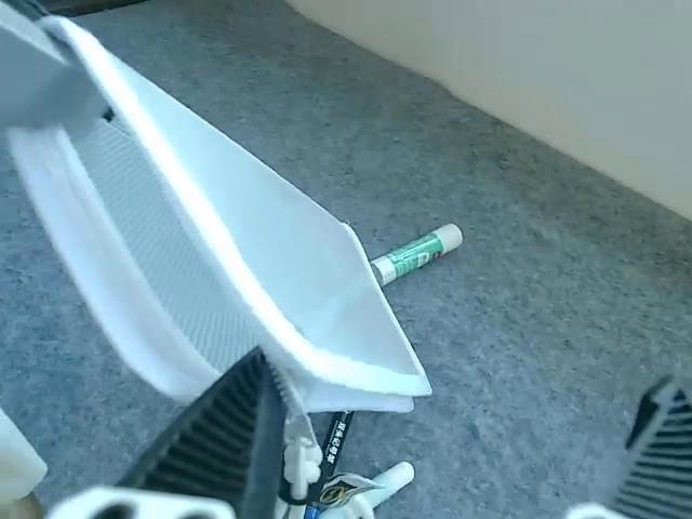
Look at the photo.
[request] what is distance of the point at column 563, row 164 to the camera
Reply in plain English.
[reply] Somewhere near 48.2 cm.
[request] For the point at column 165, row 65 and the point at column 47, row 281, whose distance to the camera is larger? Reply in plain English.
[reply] I'd go with the point at column 165, row 65.
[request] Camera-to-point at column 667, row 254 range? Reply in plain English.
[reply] I'd say 42.0 cm.
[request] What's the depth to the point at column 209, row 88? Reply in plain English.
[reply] It's roughly 47.8 cm from the lens.
